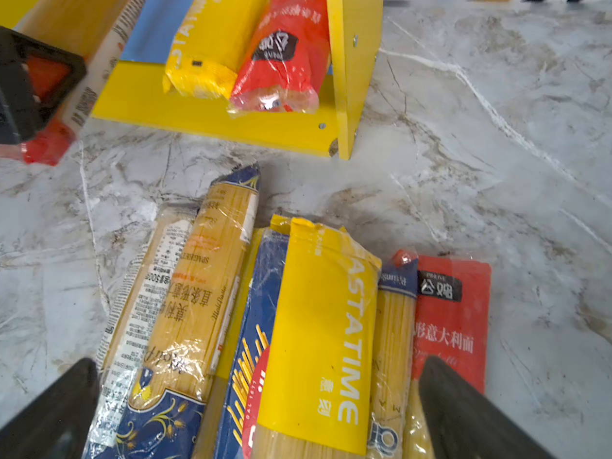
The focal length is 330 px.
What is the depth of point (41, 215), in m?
0.503
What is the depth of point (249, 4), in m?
0.322
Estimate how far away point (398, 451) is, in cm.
23.7
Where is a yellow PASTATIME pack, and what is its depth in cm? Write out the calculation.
Location: (316, 385)
Edges: (274, 327), (372, 343)
Size in the image = √((372 − 274)² + (343 − 327)²) = 99 px
Actual size ≈ 7.7 cm
Depth = focal length × actual size ÷ size in the image = 330 × 7.7 ÷ 99 = 25.7 cm
